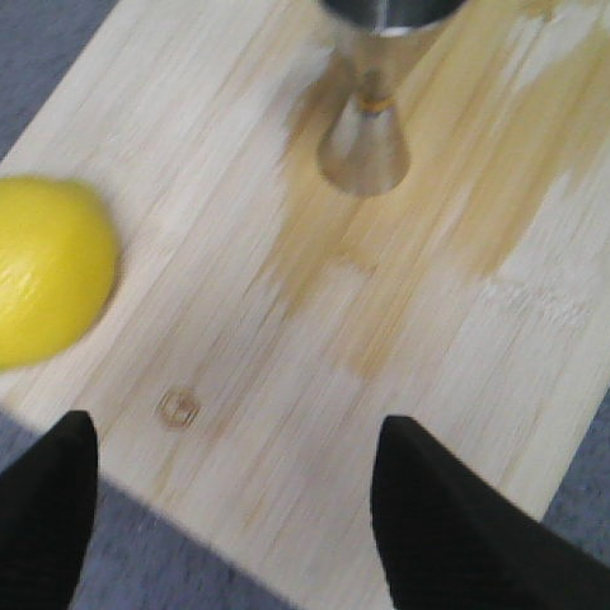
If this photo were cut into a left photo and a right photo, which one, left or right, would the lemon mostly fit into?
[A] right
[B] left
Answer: [B]
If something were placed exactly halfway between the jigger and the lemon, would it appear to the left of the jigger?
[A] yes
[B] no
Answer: [A]
